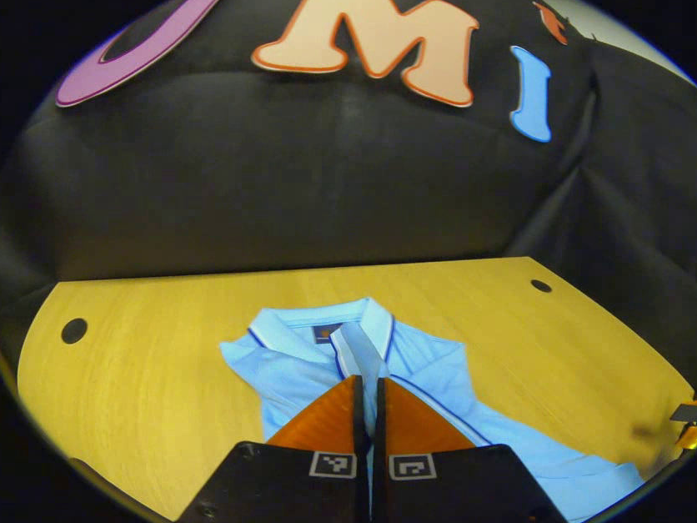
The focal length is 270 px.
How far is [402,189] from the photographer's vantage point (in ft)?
1.298

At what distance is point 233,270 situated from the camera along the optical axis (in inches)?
15.28

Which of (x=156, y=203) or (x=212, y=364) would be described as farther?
(x=156, y=203)

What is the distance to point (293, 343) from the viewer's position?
0.264m

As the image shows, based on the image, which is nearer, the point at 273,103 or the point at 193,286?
the point at 273,103

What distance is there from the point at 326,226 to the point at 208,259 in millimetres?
188

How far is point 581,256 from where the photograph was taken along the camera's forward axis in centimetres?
54.7

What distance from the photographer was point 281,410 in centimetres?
18.9

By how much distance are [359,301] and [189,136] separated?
33.0 cm

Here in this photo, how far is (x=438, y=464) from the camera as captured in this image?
5.4 cm

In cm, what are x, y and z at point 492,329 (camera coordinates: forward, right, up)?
(32.8, 20.3, -10.9)

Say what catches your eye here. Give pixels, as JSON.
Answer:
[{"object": "sleeve", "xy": [357, 353]}]

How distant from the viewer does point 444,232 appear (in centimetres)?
47.0

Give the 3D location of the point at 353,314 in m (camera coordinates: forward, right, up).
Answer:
(0.319, 0.005, -0.072)

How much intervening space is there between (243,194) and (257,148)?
73mm

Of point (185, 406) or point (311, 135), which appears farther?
point (311, 135)

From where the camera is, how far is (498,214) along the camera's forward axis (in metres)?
0.483

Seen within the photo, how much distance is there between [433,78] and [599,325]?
58.6cm
